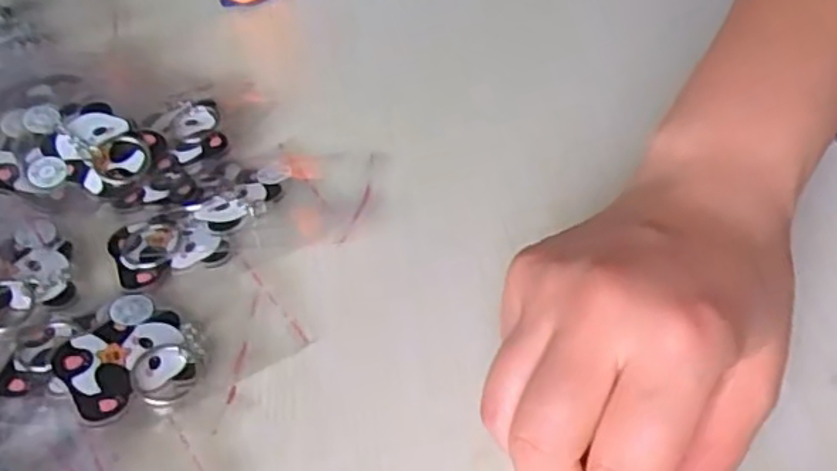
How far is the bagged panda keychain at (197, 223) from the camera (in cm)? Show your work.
Edge pixels: (113, 259), (289, 176)
True size ≈ 8.1 cm
Apparent size = √((289 - 113)² + (259 - 176)²) = 195 px
Focal length ≈ 820 px
Depth = focal length · true size / apparent size = 820 · 8.1 / 195 = 34.1 cm
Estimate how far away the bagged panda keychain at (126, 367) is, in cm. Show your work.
Edge pixels: (81, 418), (191, 325)
True size ≈ 5.3 cm
Apparent size = √((191 - 81)² + (418 - 325)²) = 144 px
Depth = focal length · true size / apparent size = 820 · 5.3 / 144 = 30.2 cm
